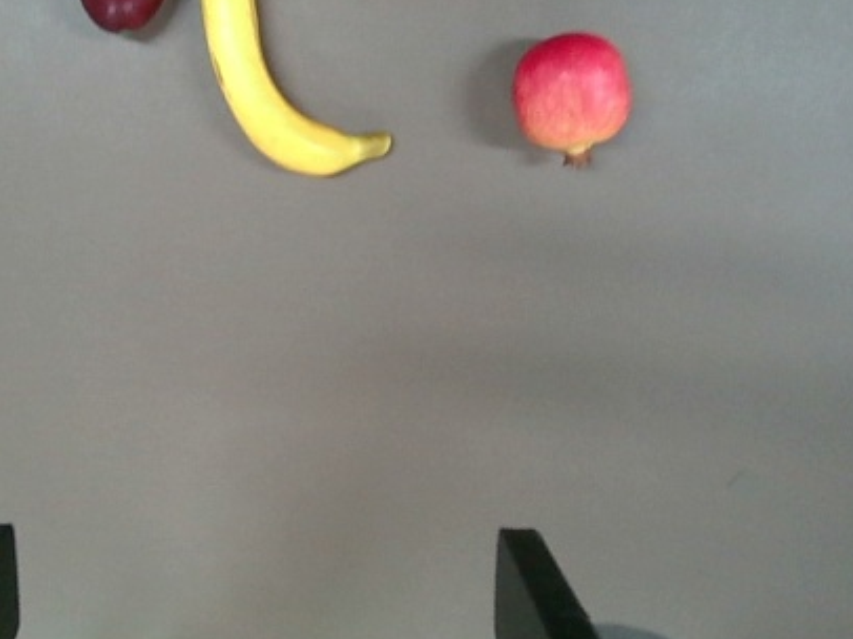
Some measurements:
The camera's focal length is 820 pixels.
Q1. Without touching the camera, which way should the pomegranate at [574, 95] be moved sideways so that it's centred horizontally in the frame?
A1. Left

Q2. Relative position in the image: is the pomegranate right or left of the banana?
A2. Right

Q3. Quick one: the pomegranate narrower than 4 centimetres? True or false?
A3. False

